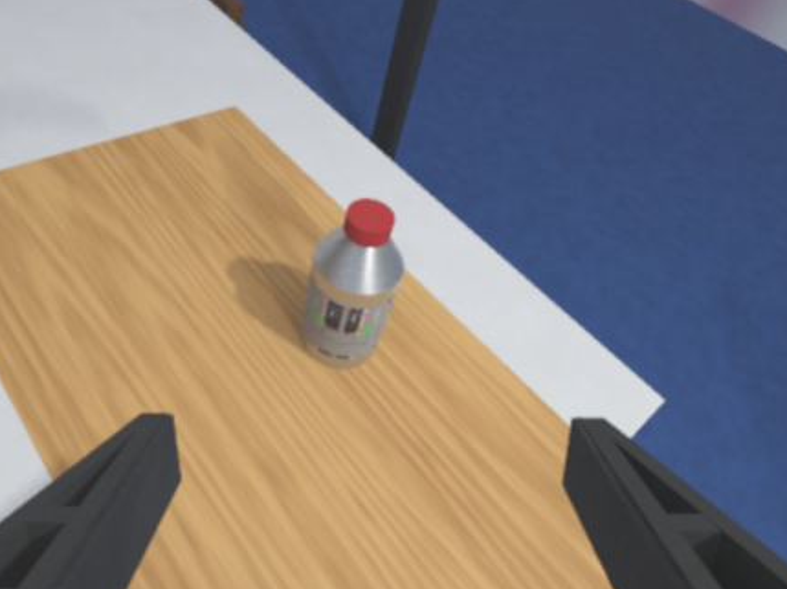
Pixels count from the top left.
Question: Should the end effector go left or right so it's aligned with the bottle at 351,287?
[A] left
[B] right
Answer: A

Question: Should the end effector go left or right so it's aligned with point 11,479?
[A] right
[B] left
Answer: B

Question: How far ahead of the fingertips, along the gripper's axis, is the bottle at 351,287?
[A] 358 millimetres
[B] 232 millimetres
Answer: B

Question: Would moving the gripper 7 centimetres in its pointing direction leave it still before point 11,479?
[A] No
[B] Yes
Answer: B

